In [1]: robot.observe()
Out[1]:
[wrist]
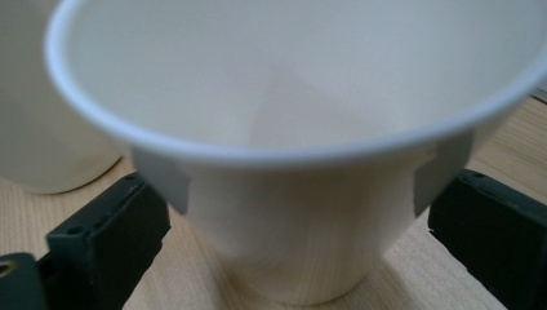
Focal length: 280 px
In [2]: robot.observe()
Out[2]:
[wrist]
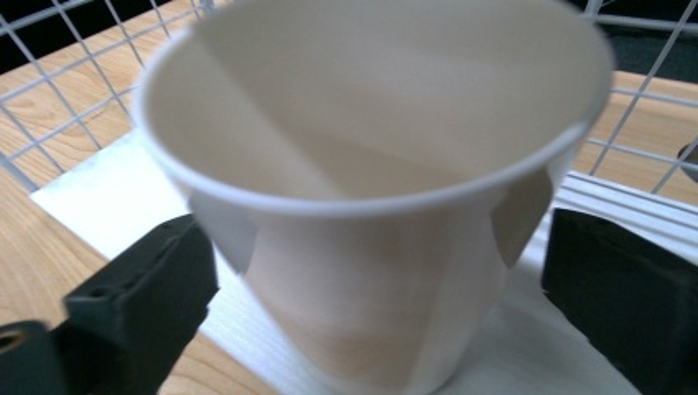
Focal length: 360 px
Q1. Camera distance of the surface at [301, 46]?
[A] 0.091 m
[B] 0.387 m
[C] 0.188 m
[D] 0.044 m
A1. A

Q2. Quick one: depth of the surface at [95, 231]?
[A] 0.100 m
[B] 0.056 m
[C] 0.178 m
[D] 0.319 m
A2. C

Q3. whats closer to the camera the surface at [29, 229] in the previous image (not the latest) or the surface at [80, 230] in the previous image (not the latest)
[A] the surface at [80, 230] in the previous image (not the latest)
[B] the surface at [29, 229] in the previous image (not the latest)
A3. A

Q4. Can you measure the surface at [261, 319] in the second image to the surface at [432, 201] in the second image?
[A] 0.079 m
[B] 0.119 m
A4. B

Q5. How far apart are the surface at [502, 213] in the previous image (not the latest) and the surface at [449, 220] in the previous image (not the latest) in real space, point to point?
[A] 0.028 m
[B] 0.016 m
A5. B

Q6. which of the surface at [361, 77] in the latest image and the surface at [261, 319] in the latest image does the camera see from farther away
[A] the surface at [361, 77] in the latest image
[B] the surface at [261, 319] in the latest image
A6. B

